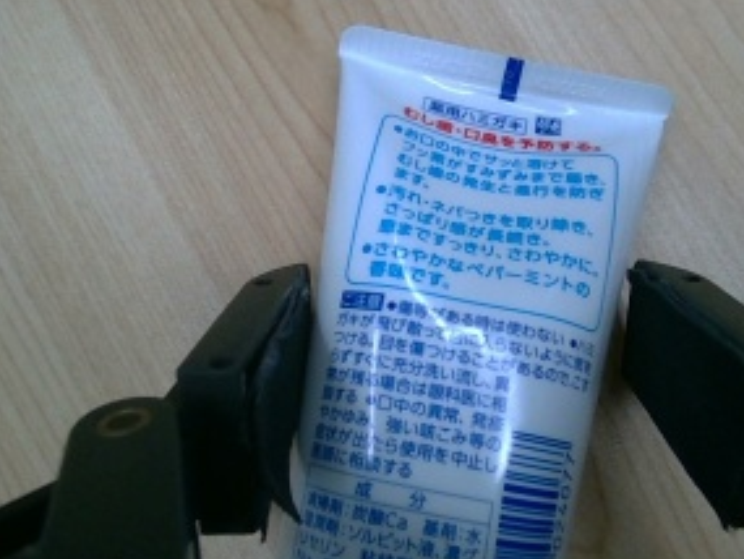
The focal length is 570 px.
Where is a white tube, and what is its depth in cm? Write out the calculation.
Position in the image: (468, 327)
Endpoints: (317, 299), (608, 335)
Apparent size = sqrt((608 - 317)^2 + (335 - 299)^2) = 293 px
Actual size: about 4.2 cm
Depth = focal length * actual size / apparent size = 570 * 4.2 / 293 = 8.2 cm
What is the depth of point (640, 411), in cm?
10.6
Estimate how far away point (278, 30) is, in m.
0.115
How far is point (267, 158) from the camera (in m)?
0.112
